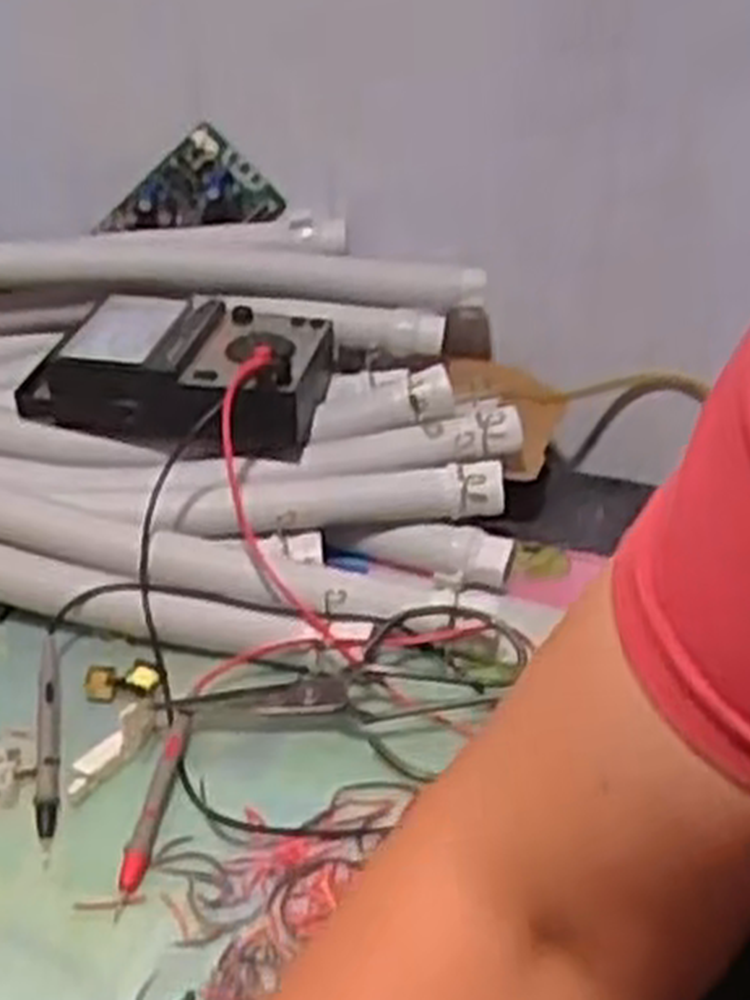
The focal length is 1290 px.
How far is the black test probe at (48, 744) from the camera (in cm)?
67.6
